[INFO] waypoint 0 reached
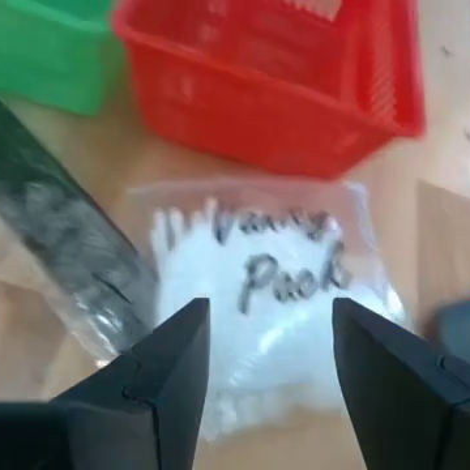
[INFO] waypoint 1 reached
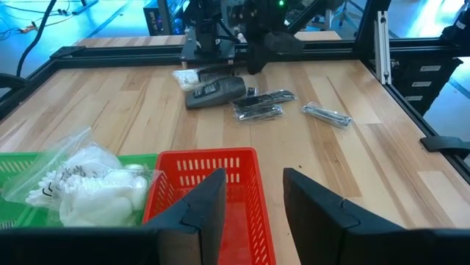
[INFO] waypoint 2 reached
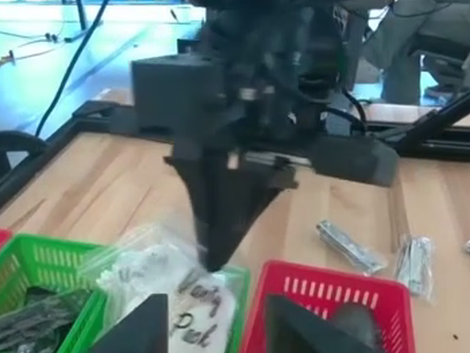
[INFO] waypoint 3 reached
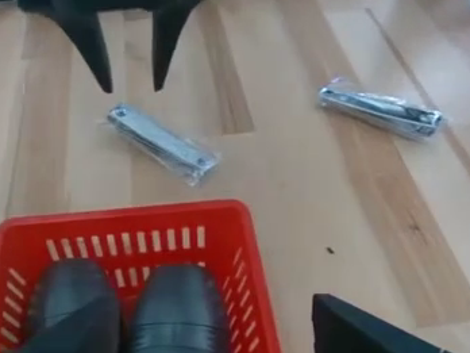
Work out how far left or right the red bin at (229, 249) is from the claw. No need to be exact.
1 cm to the right

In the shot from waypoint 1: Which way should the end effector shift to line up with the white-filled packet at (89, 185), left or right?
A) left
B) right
A) left

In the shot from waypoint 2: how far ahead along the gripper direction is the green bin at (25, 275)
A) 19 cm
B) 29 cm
B) 29 cm

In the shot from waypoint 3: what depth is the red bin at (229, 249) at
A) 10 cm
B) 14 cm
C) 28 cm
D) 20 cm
D) 20 cm

